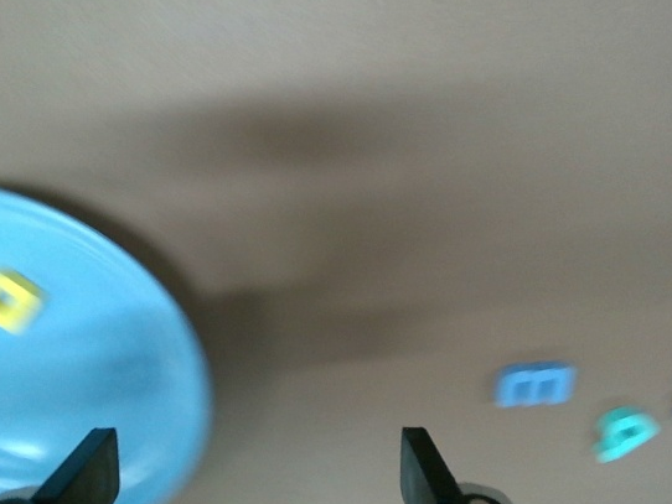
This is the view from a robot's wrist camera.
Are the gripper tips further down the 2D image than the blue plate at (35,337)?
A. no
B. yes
B.
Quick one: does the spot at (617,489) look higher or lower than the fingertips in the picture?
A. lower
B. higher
A.
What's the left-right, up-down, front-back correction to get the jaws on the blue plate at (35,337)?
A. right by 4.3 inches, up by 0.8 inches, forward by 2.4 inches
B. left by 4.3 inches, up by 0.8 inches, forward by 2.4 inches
B.
